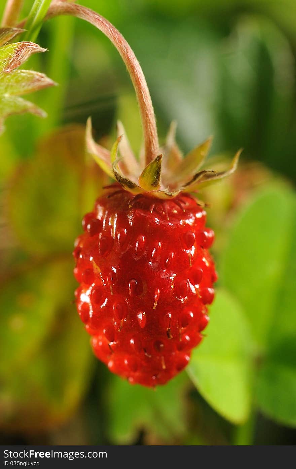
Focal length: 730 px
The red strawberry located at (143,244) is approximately 0.010 m in width.
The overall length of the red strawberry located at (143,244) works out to 0.027 m.
